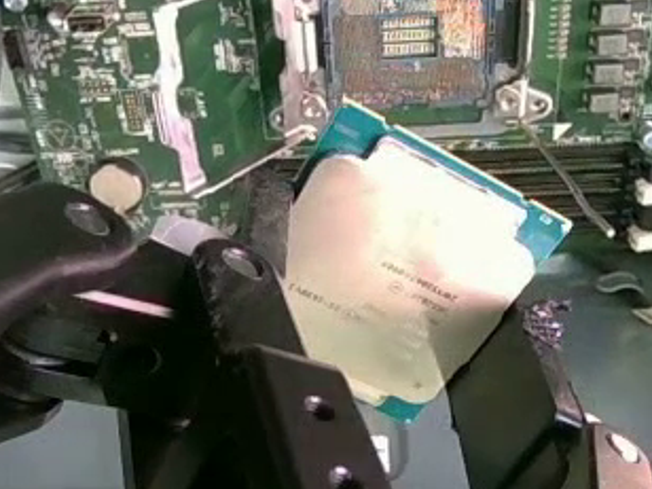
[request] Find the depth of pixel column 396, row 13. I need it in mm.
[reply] About 293 mm from the camera.
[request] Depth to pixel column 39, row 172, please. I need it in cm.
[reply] Somewhere near 34.5 cm.
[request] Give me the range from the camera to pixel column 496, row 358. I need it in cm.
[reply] 14.2 cm, roughly.
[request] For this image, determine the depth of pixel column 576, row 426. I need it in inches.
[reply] Maybe 4.7 in.
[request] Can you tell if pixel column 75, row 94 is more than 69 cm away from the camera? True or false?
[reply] false
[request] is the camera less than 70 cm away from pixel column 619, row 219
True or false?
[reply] true
